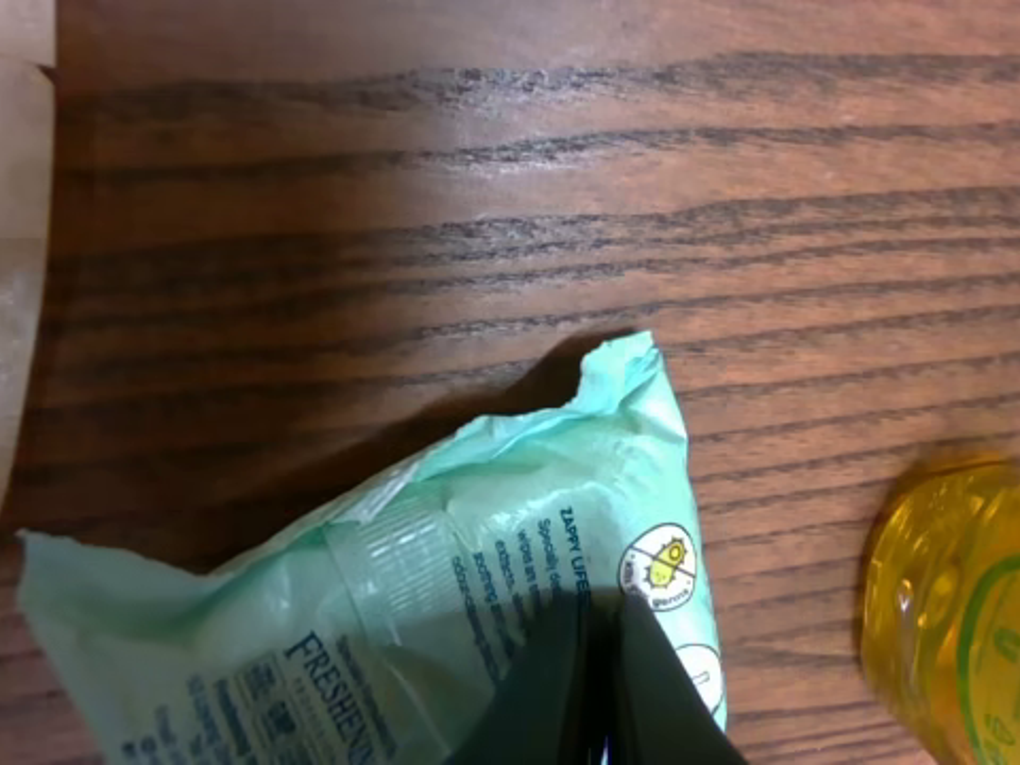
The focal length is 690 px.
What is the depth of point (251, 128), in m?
0.083
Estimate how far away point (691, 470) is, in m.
0.116
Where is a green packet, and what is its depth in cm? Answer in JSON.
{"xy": [324, 655], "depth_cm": 8.7}
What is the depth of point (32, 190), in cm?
7.2
